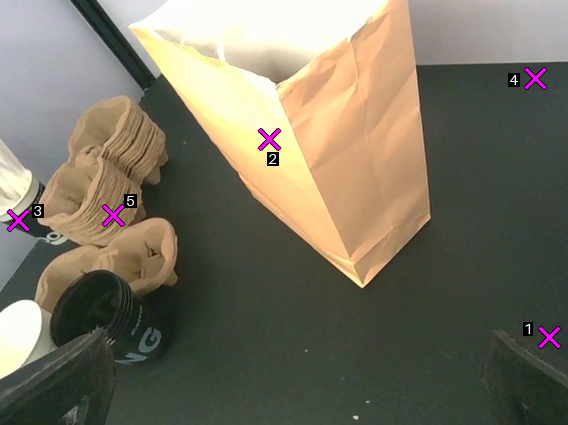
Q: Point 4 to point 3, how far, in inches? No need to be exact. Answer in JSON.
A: {"estimate_in": 29}
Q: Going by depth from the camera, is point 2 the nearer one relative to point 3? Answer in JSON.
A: {"estimate": true}
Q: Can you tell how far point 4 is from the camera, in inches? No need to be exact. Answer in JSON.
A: {"estimate_in": 20}
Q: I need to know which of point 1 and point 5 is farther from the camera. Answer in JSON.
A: {"estimate": "point 5"}
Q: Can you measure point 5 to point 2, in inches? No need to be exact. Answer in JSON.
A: {"estimate_in": 13}
